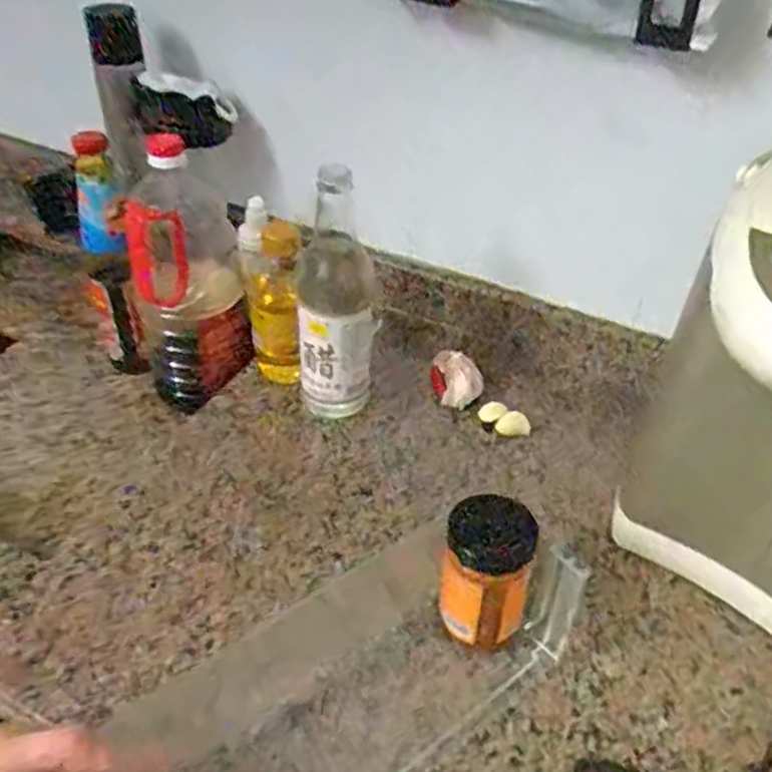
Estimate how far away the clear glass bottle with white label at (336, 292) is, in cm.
65.5
